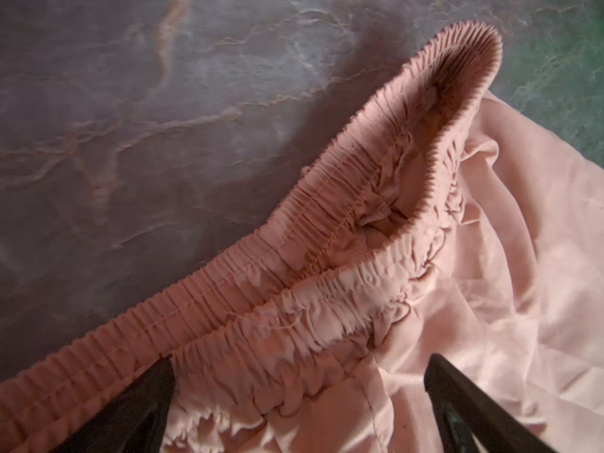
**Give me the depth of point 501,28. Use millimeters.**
approx. 205 mm

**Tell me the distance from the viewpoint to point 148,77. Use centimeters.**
approx. 11.6 cm

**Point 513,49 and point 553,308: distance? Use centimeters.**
approx. 18.9 cm

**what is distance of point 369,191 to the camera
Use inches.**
approx. 5.5 in

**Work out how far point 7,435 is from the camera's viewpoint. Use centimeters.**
approx. 8.6 cm

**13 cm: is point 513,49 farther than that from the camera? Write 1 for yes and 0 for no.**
1

